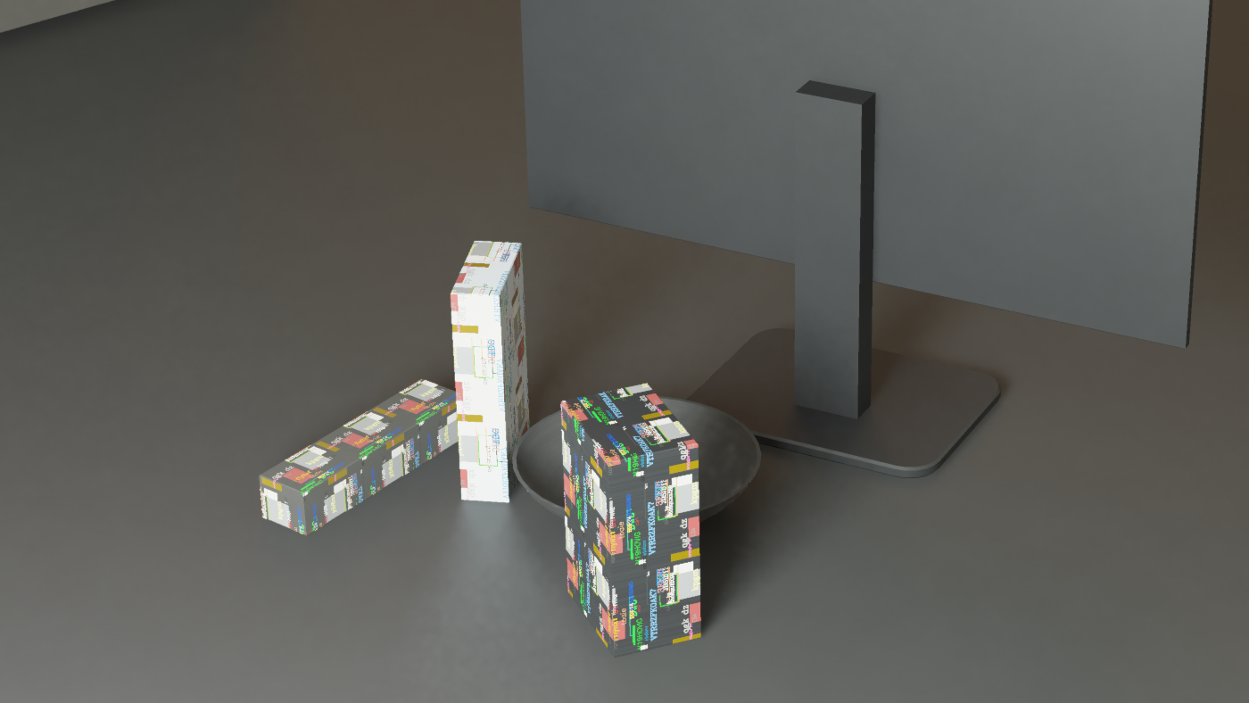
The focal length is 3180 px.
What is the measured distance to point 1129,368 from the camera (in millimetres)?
2592

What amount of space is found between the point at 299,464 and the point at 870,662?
0.475 m

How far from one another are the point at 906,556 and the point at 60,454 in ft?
2.217

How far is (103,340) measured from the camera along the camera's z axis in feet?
8.778

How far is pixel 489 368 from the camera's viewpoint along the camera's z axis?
7.785 ft

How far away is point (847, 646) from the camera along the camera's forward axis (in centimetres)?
224.3

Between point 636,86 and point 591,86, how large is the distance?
4.1cm

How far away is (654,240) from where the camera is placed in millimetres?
2818

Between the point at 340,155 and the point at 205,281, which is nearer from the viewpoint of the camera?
the point at 205,281

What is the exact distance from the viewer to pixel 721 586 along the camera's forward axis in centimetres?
231.6

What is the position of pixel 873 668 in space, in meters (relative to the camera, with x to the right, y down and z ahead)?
(0.174, 0.221, 2.218)

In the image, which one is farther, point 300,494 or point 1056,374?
point 1056,374

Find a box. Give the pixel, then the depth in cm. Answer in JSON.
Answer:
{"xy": [632, 518], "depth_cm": 218.9}

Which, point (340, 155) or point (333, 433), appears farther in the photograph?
point (340, 155)

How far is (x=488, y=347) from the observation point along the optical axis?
2364mm

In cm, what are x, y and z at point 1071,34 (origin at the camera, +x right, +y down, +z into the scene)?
(32.2, -22.9, 230.0)

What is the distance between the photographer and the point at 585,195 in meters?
2.575

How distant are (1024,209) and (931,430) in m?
0.208
